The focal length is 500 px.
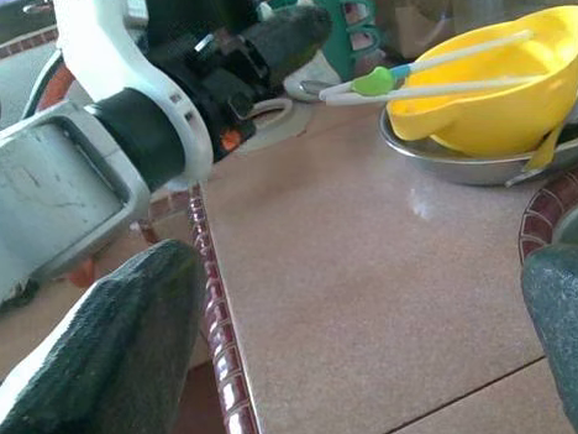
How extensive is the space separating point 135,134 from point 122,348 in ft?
0.530

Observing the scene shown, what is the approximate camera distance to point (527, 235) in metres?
0.254

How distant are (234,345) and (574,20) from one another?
0.930ft

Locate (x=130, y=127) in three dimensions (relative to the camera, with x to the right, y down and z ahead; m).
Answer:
(-0.065, -0.037, 0.213)

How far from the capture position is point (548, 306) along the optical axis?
0.275 ft

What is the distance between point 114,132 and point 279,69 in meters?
0.100

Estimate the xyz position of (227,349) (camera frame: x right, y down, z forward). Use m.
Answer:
(-0.032, 0.070, 0.262)

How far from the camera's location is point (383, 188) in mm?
335

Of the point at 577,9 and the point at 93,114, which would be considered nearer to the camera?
the point at 93,114

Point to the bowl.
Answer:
[499,92]

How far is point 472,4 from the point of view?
1.367ft

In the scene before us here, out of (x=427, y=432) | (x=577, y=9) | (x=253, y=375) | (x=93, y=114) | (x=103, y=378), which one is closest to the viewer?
(x=103, y=378)

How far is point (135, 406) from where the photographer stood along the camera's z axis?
0.067 metres

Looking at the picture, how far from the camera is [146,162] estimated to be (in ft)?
0.711

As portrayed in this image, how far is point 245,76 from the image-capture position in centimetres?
25.5

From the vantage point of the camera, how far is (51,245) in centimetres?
19.3

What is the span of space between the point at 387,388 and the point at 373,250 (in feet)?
0.312

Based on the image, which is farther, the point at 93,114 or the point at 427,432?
the point at 93,114
